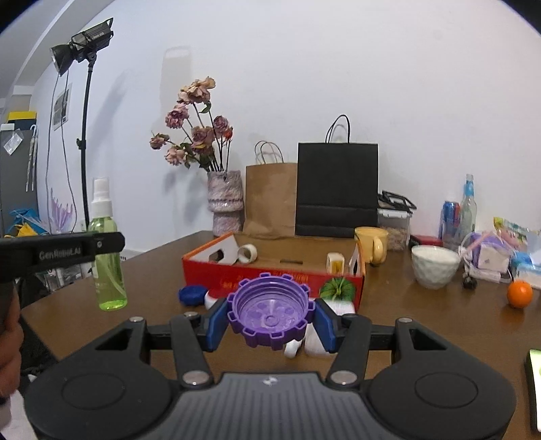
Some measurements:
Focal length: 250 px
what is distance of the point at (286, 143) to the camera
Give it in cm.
86.0 centimetres.
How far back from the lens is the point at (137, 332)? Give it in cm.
It's about 7.7 centimetres away.
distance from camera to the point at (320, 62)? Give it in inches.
The camera is 28.8 inches from the point at (320, 62).
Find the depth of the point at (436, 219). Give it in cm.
73.9 centimetres from the camera.
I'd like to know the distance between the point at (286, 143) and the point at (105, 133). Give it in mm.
~1152 millimetres
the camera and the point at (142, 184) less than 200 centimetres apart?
yes
